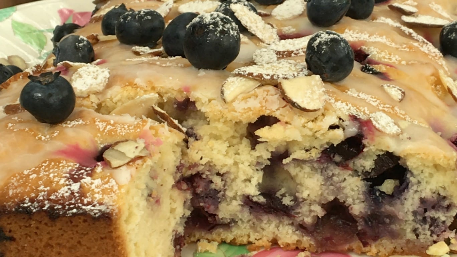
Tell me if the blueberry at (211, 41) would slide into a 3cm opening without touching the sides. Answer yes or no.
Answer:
yes
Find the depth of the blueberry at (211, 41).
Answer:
10.4in
